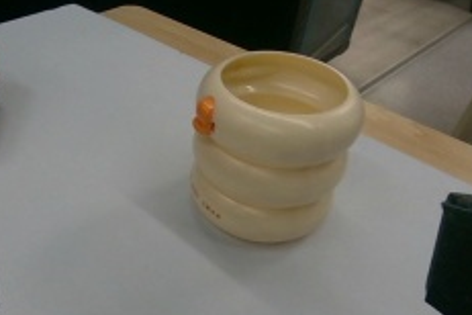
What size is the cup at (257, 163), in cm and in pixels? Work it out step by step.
True span ≈ 12.8 cm
Endpoints: (229, 234), (301, 56)
Apparent span = √((301 - 229)² + (234 - 56)²) = 192 px
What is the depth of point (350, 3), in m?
1.86
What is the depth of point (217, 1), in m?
1.40
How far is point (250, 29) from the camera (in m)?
1.61
